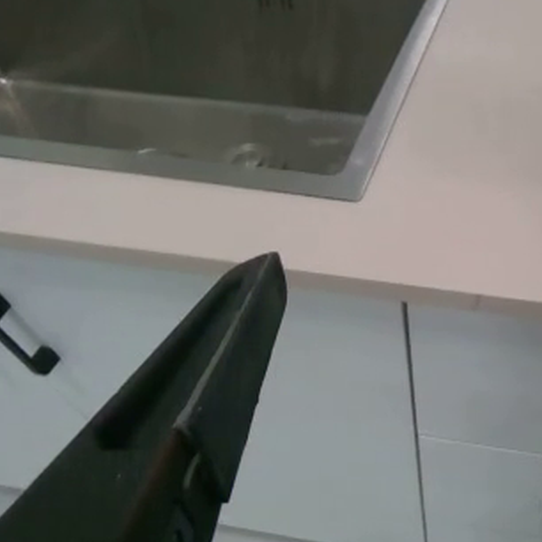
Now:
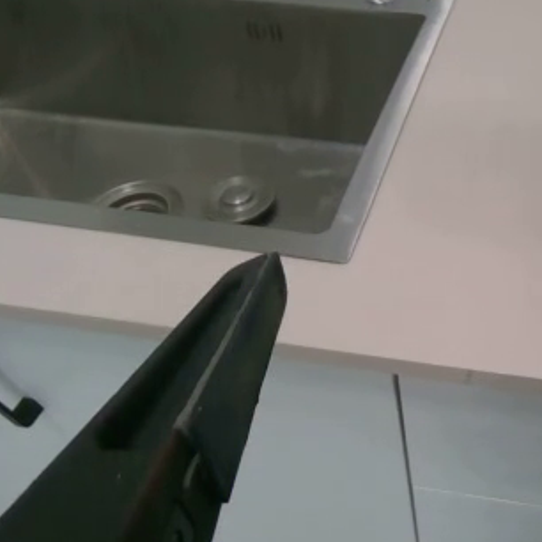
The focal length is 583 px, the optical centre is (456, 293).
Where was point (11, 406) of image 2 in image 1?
[30, 353]
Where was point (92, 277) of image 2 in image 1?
[114, 212]
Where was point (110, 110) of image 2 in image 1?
[122, 82]
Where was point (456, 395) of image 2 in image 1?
[463, 325]
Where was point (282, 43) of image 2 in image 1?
[291, 13]
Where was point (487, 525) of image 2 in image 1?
[492, 478]
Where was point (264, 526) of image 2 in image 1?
[272, 488]
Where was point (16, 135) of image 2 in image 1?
[29, 106]
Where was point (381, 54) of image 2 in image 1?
[388, 22]
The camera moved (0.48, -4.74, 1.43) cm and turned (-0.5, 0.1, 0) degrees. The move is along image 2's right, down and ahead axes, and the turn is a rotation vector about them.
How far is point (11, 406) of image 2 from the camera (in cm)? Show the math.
In image 1: (30, 353)
Lens distortion: small
Without the rotation = (30, 353) rotated by (0.5, -0.1, 0) degrees = (29, 348)
Parallax in y = 348 - 406 = -58 px
Pixels from centre = 348 - 293 = 55 px
Depth = (focal length * move down - pixels from centre * move ahead) / parallax = (583 * (-4.74) - 55 * 1.43) / (-58) = (-2763.42 - 78.65) / (-58) = -2842.07 / (-58) = 49.0 cm
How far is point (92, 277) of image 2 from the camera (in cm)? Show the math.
In image 1: (114, 212)
Lens distortion: small
Without the rotation = (114, 212) rotated by (0.5, -0.1, 0) degrees = (112, 207)
Parallax in y = 207 - 277 = -70 px
Pixels from centre = 207 - 293 = -86 px
Depth = (focal length * move down - pixels from centre * move ahead) / parallax = (583 * (-4.74) - (-86) * 1.43) / (-70) = (-2763.42 - (-122.98)) / (-70) = -2640.44 / (-70) = 37.7 cm
